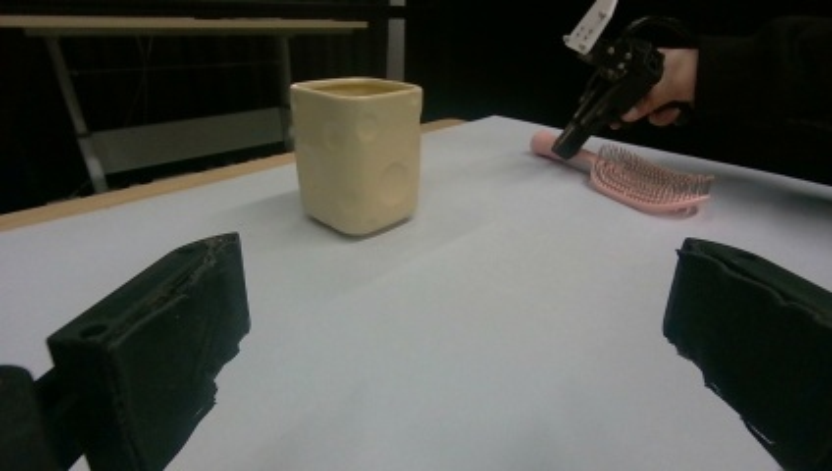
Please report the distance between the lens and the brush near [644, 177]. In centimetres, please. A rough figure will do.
45 centimetres

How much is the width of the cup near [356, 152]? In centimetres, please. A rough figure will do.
10 centimetres

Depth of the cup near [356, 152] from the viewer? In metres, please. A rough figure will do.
0.30 metres

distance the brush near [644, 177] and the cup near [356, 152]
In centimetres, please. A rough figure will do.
32 centimetres

